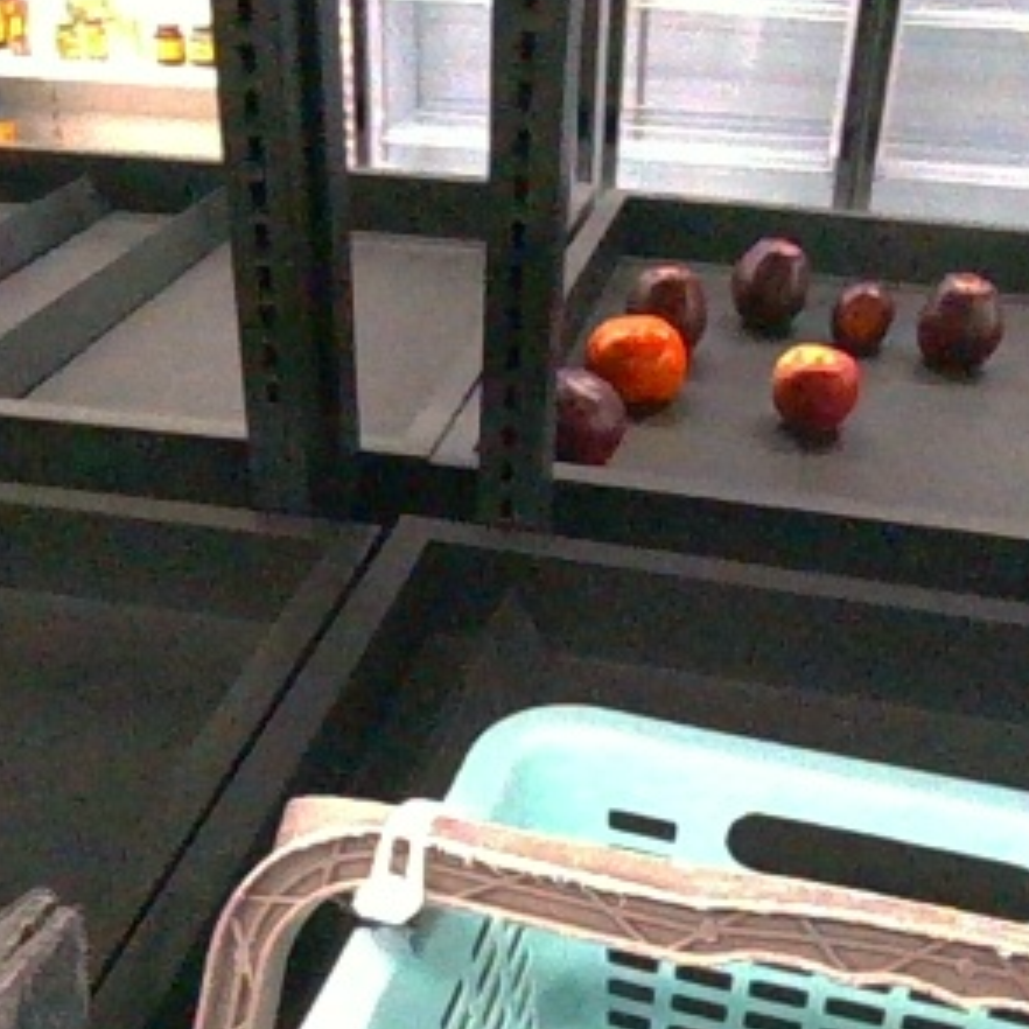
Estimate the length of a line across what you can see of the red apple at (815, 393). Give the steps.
True span ≈ 8.0 cm
Edges: (815, 344), (815, 439)
Span in pixels = 439 - 344 = 95 px
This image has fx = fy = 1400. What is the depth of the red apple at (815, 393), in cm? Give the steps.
Depth = focal length × true span / span in pixels = 1400 × 8.0 / 95 = 117.9 cm
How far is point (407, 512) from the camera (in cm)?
97.3
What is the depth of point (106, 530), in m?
0.91
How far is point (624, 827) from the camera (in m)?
0.51
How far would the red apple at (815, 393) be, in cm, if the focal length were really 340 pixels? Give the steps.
Depth = focal length × true span / span in pixels = 340 × 8.0 / 95 = 28.6 cm
